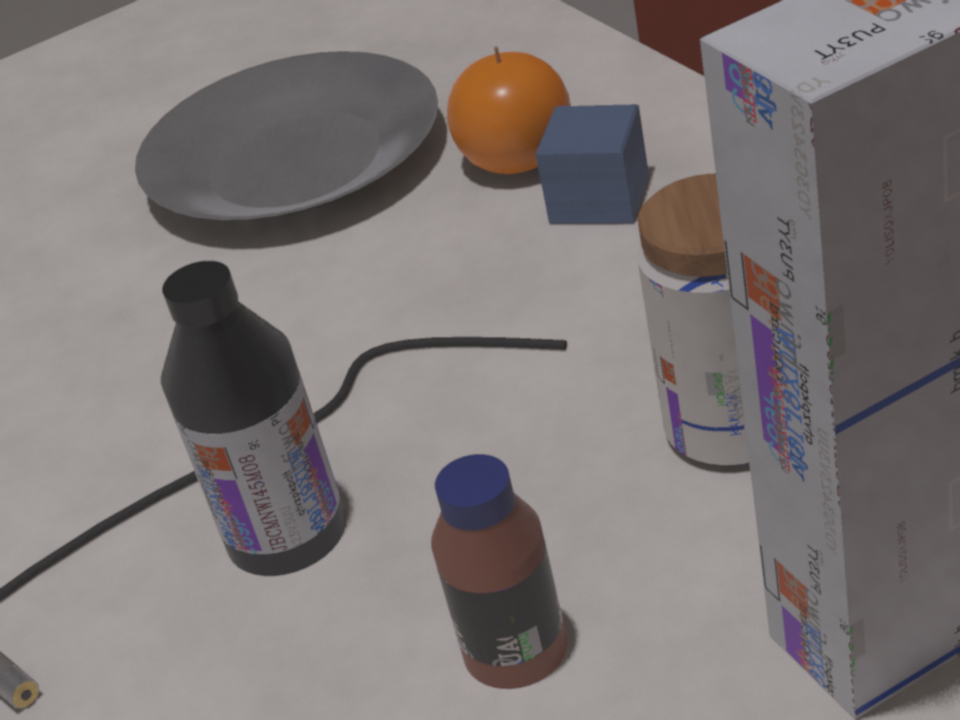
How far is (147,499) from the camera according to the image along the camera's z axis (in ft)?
2.74

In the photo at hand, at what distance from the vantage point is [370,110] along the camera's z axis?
1095mm

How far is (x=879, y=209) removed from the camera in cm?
52.4

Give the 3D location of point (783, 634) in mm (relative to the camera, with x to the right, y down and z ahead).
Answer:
(124, 112, 687)

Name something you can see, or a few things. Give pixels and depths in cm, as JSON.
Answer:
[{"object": "bottle", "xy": [496, 575], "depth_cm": 66.3}, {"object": "block", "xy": [593, 164], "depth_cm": 93.1}]

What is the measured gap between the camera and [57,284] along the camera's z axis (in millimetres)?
1014

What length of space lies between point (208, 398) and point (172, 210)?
31.6 centimetres

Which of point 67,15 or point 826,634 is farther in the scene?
point 67,15

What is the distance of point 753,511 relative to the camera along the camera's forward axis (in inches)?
29.87

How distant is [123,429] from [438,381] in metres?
0.17

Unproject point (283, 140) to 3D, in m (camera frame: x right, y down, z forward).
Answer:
(-0.128, -0.142, 1.091)

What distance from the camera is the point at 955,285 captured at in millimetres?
560

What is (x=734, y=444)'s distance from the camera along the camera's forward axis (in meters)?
0.77

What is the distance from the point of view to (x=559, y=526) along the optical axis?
2.540 feet

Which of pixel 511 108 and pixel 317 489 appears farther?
pixel 511 108

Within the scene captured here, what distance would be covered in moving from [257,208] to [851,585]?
1.730 ft

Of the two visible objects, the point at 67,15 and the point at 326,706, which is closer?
the point at 326,706
